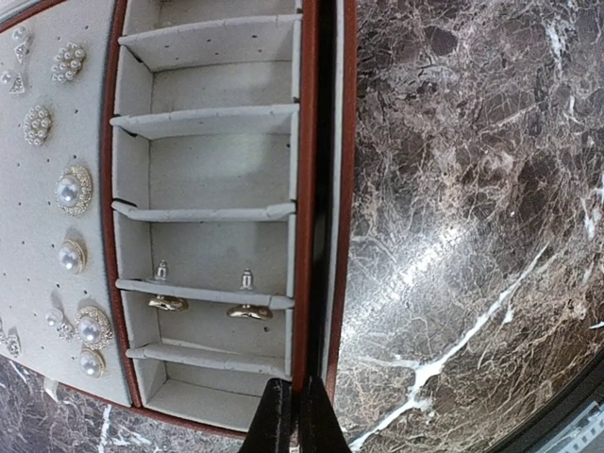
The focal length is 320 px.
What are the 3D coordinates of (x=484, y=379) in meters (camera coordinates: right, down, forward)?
(0.120, 0.096, 0.163)

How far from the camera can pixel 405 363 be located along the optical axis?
6.44 inches

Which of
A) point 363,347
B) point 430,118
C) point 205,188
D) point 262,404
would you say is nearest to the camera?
point 262,404

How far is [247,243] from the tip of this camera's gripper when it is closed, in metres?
0.05

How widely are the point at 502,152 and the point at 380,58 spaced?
7.7cm

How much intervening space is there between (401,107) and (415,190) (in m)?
0.04

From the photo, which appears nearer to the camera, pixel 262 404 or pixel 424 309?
pixel 262 404

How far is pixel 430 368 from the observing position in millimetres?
163

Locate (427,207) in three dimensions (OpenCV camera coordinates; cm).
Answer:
(6.4, -1.0, 14.6)

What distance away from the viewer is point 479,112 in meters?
0.13

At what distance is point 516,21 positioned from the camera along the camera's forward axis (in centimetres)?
12.0

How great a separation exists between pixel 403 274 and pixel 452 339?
0.05 metres

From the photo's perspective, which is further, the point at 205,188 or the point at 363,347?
the point at 363,347

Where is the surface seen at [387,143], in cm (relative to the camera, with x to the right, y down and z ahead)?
(4.3, -3.8, 14.1)

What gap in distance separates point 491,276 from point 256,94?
14.6 cm

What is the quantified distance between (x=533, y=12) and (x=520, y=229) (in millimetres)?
124

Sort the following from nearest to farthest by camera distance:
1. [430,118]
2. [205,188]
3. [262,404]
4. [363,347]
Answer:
[262,404]
[205,188]
[430,118]
[363,347]

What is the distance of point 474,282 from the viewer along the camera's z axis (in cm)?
15.1

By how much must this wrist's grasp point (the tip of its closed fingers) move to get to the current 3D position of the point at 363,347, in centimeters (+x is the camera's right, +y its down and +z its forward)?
(3.8, 1.3, 7.0)

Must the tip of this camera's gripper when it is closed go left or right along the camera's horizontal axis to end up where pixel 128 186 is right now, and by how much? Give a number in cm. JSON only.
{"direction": "left", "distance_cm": 5.2}

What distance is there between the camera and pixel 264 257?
4.09 inches

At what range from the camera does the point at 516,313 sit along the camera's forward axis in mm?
153

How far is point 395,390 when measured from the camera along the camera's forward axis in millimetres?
168

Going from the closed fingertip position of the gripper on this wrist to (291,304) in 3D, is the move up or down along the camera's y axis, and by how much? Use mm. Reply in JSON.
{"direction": "up", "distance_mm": 33}

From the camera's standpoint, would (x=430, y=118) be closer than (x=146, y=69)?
No

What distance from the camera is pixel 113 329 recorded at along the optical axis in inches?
3.50

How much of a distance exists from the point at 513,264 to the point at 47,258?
0.698 feet
